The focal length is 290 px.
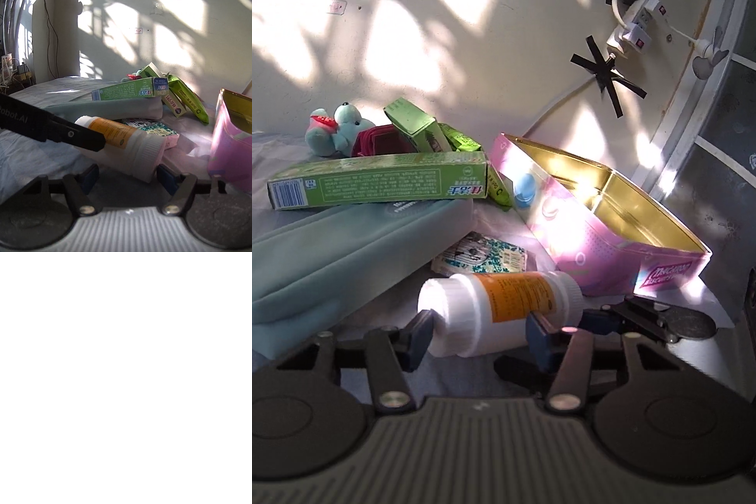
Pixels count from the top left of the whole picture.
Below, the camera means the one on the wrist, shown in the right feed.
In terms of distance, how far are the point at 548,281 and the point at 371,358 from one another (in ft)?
0.431

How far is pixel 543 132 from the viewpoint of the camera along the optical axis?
0.542 meters

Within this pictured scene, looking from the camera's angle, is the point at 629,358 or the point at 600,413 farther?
the point at 629,358

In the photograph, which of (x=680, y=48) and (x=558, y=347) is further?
(x=680, y=48)

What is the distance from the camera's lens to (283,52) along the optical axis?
0.839 feet

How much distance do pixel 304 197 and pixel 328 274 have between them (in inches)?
4.92

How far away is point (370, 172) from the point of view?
0.206 metres

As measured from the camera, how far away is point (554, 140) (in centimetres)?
56.5

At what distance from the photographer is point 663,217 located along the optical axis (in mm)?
500

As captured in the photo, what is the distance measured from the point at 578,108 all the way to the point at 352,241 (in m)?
0.525

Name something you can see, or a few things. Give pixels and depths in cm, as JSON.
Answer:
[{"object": "smooth white plastic bottle", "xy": [494, 306], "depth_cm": 15.1}]

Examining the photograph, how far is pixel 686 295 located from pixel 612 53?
0.469 meters

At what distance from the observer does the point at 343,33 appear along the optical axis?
0.936ft

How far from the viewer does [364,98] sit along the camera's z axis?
1.221 feet

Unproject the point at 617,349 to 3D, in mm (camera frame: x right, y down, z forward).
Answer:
(40, 34, 93)

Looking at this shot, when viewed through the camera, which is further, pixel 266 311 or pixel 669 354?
pixel 266 311

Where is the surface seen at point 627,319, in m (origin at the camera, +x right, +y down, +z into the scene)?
(0.091, 0.049, 0.196)

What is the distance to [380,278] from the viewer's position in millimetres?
161
